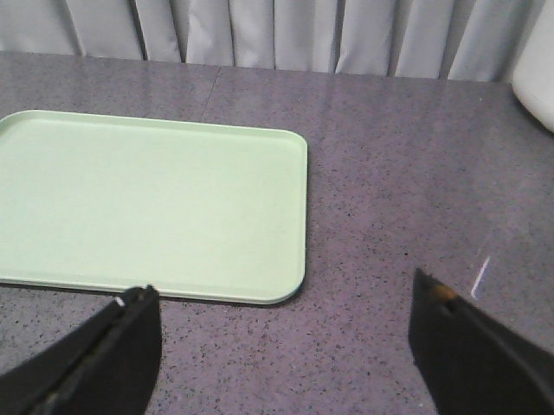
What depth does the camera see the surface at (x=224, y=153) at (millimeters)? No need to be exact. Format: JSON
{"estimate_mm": 508}
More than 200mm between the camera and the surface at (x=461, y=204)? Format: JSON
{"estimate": true}
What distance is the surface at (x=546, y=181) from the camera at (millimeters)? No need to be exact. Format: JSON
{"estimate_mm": 497}
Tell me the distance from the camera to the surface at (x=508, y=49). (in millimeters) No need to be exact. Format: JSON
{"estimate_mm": 673}
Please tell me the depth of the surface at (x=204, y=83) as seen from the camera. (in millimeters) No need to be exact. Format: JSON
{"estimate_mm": 658}
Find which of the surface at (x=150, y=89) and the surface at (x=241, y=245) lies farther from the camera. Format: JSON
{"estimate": "surface at (x=150, y=89)"}
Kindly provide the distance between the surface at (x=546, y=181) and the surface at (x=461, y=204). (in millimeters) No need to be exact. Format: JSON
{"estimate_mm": 124}
